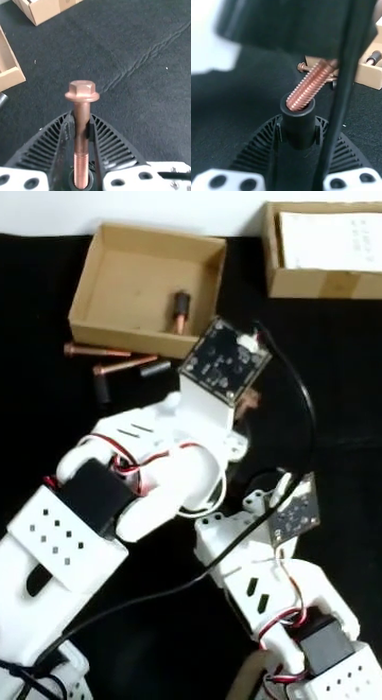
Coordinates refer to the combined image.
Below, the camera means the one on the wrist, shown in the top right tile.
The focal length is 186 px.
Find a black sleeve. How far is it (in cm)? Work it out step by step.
Location: (297, 131)
Endpoints: (282, 121), (314, 121)
Apparent size = 314 - 282 = 32 px
Actual size ≈ 1.8 cm
Depth = focal length × actual size / apparent size = 186 × 1.8 / 32 = 10.5 cm
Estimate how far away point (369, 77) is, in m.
0.293
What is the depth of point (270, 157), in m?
0.091
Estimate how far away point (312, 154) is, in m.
0.245
